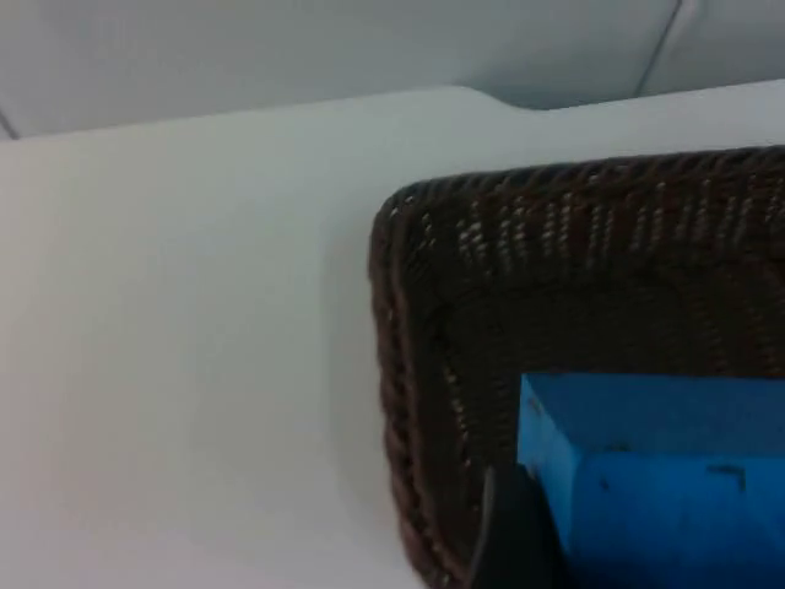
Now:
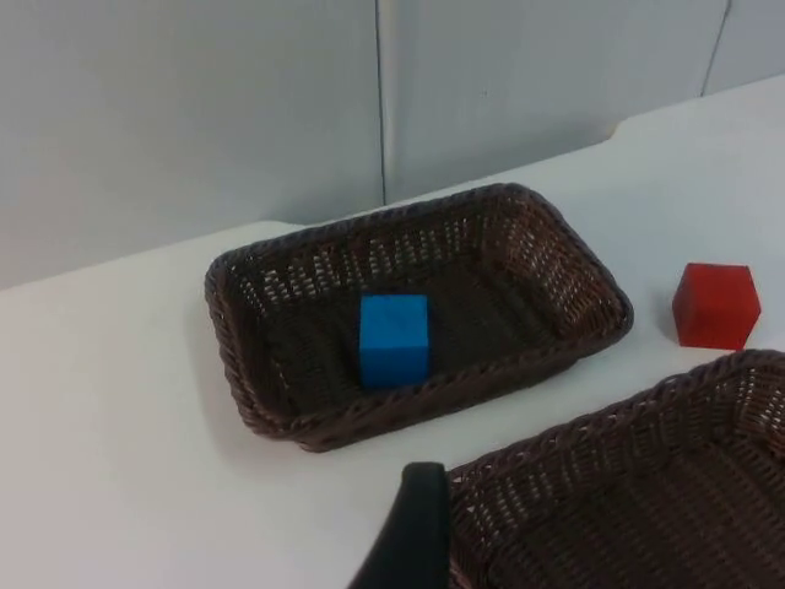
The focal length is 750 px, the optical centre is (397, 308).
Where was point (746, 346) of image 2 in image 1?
out of view
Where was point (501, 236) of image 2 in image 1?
out of view
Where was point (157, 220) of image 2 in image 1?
[302, 66]
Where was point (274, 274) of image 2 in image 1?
[477, 229]
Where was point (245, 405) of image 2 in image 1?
[415, 523]
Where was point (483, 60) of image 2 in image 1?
out of view
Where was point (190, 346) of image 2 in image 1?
[325, 300]
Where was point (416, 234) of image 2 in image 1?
[722, 202]
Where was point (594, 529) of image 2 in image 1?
out of view
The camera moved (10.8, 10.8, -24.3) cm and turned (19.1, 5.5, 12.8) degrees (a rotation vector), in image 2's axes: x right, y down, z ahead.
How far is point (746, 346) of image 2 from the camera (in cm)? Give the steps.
In image 1: out of view, so can't triangulate
Depth by eye ~ 61.3 cm
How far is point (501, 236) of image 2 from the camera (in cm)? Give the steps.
In image 1: out of view, so can't triangulate
Depth by eye ~ 66.2 cm
